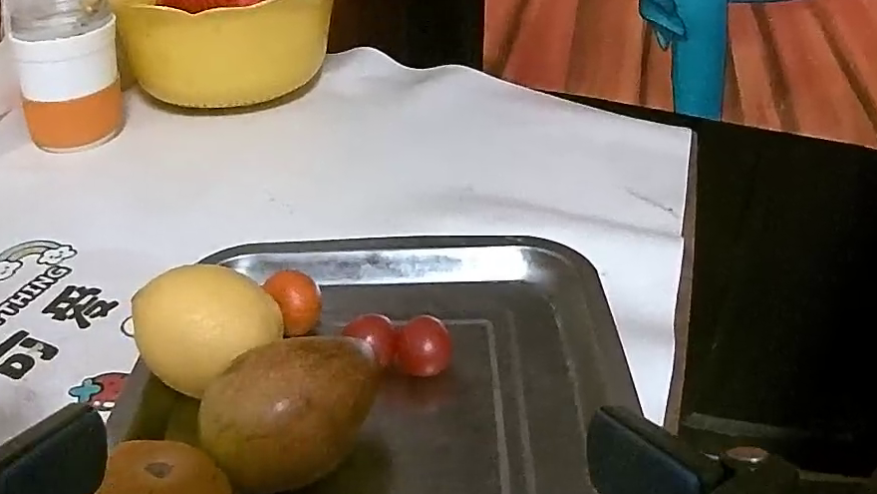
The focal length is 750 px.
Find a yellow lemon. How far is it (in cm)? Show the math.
Position in the image: (205, 327)
Edges: (144, 362), (254, 282)
Size in pixels = sqrt((254 - 144)^2 + (362 - 282)^2) = 136 px
Actual size: about 5.5 cm
Distance = focal length * actual size / size in pixels = 750 * 5.5 / 136 = 30.3 cm
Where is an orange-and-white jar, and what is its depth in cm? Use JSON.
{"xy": [68, 87], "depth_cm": 51.9}
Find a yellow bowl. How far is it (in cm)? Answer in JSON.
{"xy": [229, 47], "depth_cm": 54.9}
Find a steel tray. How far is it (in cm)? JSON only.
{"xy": [548, 281], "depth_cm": 35.8}
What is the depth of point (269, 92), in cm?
59.4
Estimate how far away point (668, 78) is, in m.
0.830
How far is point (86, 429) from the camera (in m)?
0.119
